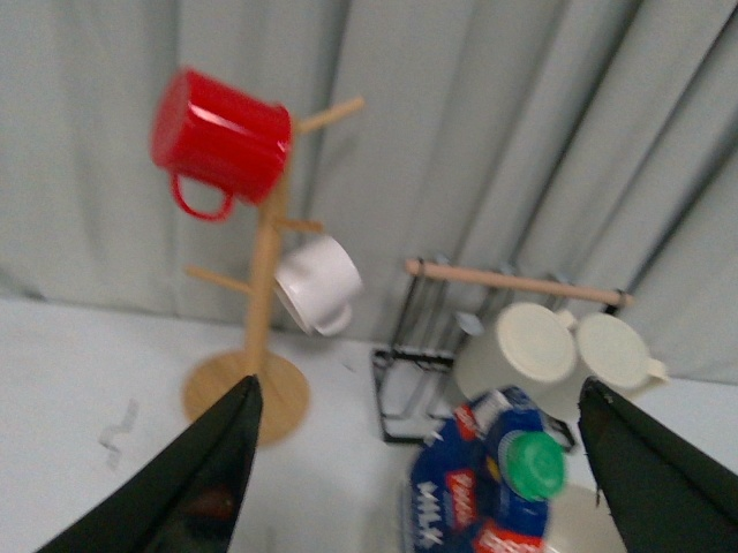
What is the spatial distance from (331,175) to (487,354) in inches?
8.44

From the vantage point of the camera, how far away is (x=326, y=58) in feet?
1.206

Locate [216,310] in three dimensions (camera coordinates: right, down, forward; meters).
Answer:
(-0.179, 0.031, 0.537)

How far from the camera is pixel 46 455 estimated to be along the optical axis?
0.375 meters

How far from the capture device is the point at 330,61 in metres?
0.370

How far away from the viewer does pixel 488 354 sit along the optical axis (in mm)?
411

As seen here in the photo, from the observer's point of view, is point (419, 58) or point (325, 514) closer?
point (419, 58)

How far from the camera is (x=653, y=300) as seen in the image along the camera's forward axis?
1.812 ft

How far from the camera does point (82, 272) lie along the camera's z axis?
0.483m

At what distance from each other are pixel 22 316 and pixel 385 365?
0.394 metres

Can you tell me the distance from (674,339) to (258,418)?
2.175 ft

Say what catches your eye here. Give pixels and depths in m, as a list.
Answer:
- milk (491,490): 0.242 m

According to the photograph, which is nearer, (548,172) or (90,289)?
(548,172)

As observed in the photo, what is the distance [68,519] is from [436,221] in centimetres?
40.2

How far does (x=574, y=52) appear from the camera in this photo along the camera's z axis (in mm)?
370

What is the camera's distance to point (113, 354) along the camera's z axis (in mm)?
477

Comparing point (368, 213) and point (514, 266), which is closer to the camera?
point (368, 213)

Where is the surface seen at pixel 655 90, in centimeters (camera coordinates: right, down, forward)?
(24.3, -16.4, 38.7)
